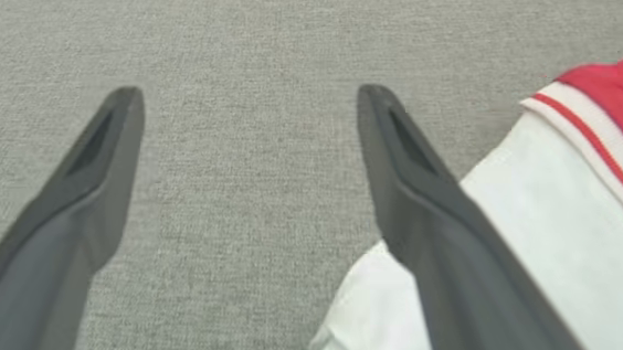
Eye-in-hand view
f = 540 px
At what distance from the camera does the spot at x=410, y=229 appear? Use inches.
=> 3.4
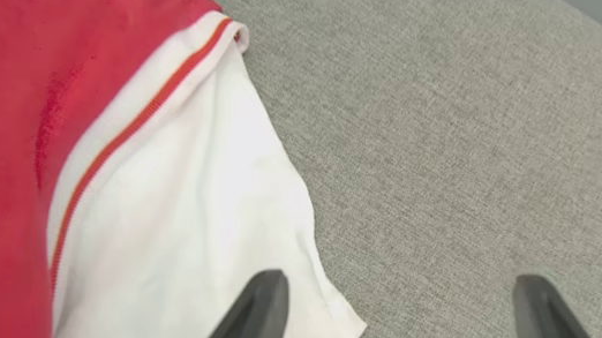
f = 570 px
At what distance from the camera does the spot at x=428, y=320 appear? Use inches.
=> 7.9
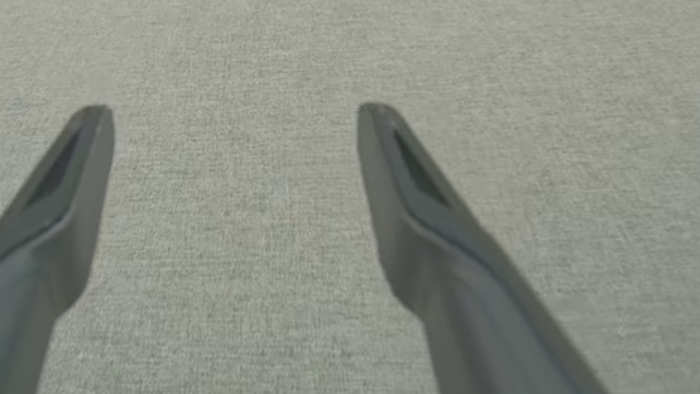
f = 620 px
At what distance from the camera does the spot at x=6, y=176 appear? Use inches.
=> 9.0
